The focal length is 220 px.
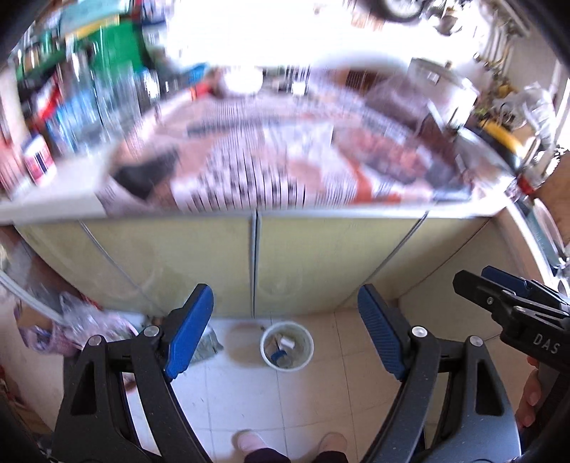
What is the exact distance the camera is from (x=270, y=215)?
319mm

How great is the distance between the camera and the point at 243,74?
1.302 feet

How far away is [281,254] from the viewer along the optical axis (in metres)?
0.41

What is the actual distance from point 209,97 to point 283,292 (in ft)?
1.75

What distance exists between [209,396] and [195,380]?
0.08m

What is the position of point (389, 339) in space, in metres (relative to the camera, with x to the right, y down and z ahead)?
(0.041, 0.044, 0.072)

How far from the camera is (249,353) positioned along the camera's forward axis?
75.5cm

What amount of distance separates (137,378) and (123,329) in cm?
83.0

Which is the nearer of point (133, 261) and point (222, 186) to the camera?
point (222, 186)

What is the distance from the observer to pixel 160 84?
317mm

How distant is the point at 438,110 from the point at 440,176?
282mm

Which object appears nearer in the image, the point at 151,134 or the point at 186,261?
the point at 151,134

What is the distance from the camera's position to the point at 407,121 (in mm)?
459

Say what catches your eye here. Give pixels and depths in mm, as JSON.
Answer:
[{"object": "white round trash bin", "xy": [286, 346], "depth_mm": 737}]

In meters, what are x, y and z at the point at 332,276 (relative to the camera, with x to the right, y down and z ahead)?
(0.119, 0.119, 0.541)

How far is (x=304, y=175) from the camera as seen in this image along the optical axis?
0.862ft

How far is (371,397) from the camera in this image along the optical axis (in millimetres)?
674

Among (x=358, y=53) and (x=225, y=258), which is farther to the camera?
(x=358, y=53)
